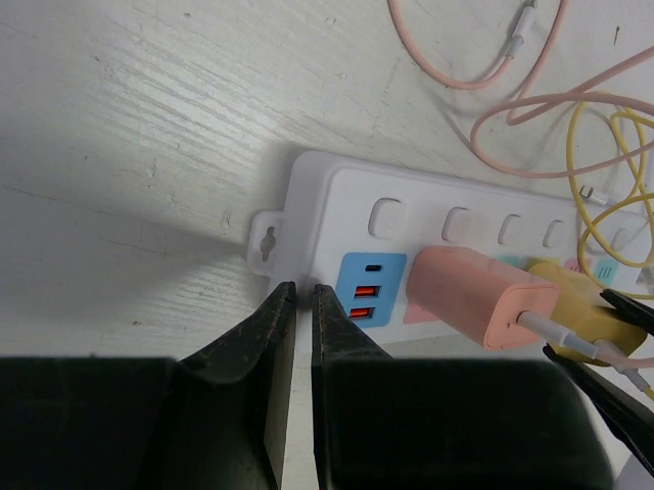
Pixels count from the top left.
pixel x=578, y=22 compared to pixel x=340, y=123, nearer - Pixel x=340, y=123.
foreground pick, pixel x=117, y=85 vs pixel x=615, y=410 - Pixel x=117, y=85.
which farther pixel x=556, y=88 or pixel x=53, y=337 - Pixel x=556, y=88.
